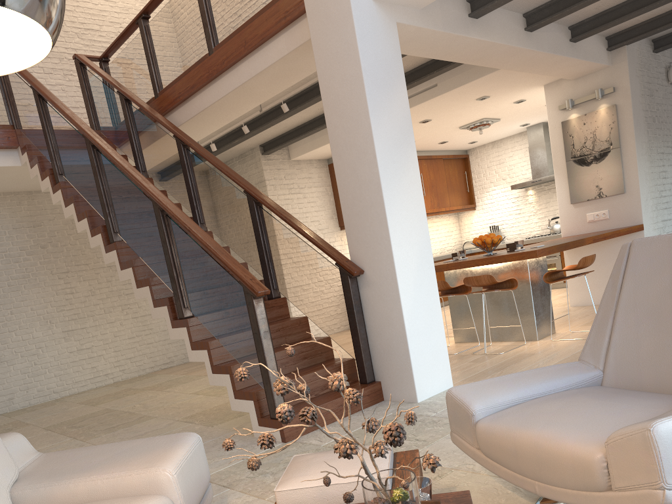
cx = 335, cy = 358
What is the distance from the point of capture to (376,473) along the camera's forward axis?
126 centimetres

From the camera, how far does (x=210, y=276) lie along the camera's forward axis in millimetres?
4186

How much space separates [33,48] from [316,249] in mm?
8441

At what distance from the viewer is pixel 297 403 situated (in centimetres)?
429

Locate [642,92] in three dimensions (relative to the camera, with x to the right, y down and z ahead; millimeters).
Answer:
(3577, -3113, 6684)

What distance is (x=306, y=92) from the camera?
20.7 feet

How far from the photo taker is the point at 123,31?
21.2 feet

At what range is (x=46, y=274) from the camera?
799 cm

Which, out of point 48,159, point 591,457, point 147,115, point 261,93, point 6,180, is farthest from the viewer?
point 6,180

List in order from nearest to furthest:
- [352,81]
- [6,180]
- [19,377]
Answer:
[352,81] → [6,180] → [19,377]

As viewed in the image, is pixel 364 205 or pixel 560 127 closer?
pixel 364 205

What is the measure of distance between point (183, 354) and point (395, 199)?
19.9ft

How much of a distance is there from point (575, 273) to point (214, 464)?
5.68 metres

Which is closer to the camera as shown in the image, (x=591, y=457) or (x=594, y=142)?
(x=591, y=457)

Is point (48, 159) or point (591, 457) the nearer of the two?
point (591, 457)

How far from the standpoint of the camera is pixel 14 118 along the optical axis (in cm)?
639

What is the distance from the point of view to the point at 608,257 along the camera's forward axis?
7.08 meters

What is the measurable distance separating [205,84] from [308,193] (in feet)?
11.9

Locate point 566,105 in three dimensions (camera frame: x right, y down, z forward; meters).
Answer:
(2.80, -3.07, 6.96)

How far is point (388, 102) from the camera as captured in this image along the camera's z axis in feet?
13.4

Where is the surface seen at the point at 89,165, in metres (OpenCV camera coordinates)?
(-2.27, -1.78, 5.26)

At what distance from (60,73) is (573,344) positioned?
7775 millimetres

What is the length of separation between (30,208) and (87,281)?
1.20 metres
